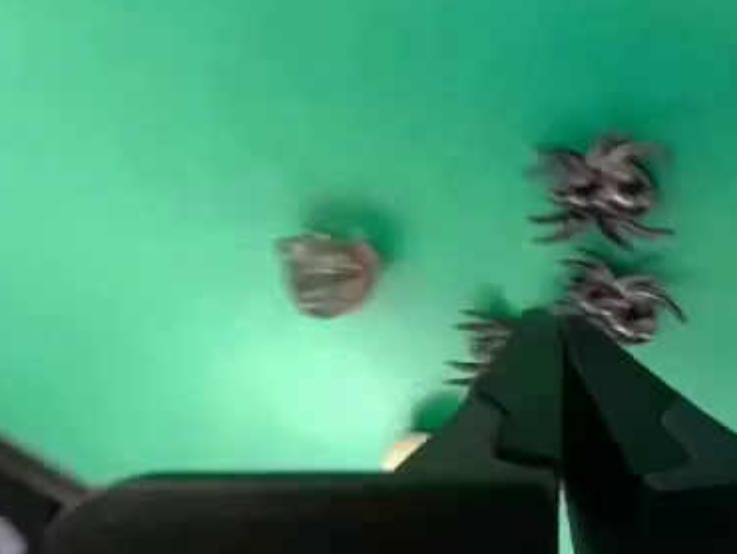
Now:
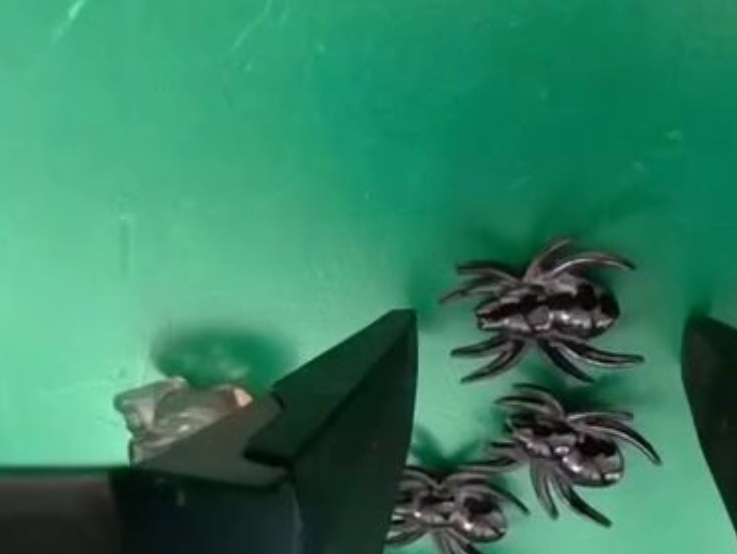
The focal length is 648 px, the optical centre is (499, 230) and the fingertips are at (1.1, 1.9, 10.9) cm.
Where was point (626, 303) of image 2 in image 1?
[665, 187]
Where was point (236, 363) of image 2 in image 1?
[364, 230]
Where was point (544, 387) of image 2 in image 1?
[596, 254]
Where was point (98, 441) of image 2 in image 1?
[259, 273]
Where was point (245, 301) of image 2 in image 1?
[368, 177]
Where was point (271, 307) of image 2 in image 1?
[388, 183]
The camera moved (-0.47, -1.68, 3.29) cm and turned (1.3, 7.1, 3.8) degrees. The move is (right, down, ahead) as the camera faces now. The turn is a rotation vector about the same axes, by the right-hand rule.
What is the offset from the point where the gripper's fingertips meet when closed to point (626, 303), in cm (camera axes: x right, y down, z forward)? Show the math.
Match in image 1: (665, 187)
Lens distortion: small
With the camera's turn undone = (665, 187) rotated by (-1.3, -7.1, -3.8) degrees = (579, 195)
Disparity in y = 195 - 303 = -108 px
Pixels from centre = 195 - 230 = -35 px
Depth = (focal length * move down - pixels from centre * move ahead) / disparity = (648 * (-1.68) - (-35) * 3.29) / (-108) = (-1088.64 - (-115.15)) / (-108) = -973.49 / (-108) = 9.0 cm
Right of the camera = (x - centre x) * depth / focal length = (626 - 499) * 9.0 / 648 = 1.8 cm
Down from the camera = (y - centre y) * depth / focal length = (303 - 230) * 9.0 / 648 = 1.0 cm
Offset = (right, down, depth) - fingertips = (1.8, 1.0, 9.0) - (1.1, 1.9, 10.9) = (0.7, -0.9, -1.9) cm
Between the fingers? maybe
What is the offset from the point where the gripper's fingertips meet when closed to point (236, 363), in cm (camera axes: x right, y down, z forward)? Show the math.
Match in image 1: (364, 230)
Lens distortion: small
With the camera's turn undone = (364, 230) rotated by (-1.3, -7.1, -3.8) degrees = (278, 257)
Disparity in y = 257 - 363 = -106 px
Pixels from centre = 257 - 230 = 27 px
Depth = (focal length * move down - pixels from centre * move ahead) / disparity = (648 * (-1.68) - 27 * 3.29) / (-106) = (-1088.64 - 88.83) / (-106) = -1177.47 / (-106) = 11.1 cm
Right of the camera = (x - centre x) * depth / focal length = (236 - 499) * 11.1 / 648 = -4.5 cm
Down from the camera = (y - centre y) * depth / focal length = (363 - 230) * 11.1 / 648 = 2.3 cm
Offset = (right, down, depth) - fingertips = (-4.5, 2.3, 11.1) - (1.1, 1.9, 10.9) = (-5.6, 0.4, 0.2) cm
Between the fingers? no
